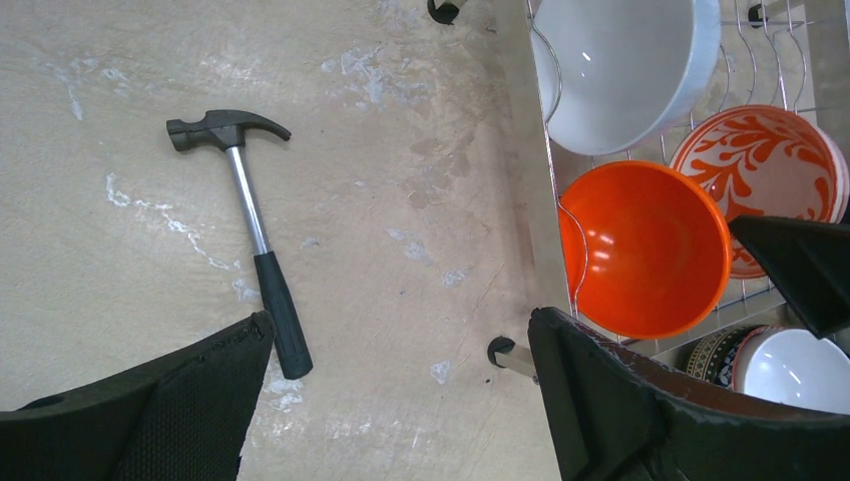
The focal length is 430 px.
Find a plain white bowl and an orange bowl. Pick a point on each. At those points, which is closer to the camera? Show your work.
Plain white bowl: pixel (635, 47), depth: about 24.3 cm
Orange bowl: pixel (648, 215), depth: about 27.9 cm
Comparison: 24.3 < 27.9
Closer to the camera: plain white bowl
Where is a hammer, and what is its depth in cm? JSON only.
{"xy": [220, 130], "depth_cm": 24.3}
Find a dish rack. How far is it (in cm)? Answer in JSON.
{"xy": [783, 55], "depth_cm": 48.3}
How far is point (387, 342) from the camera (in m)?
0.301
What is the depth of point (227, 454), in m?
0.114
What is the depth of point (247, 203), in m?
0.253
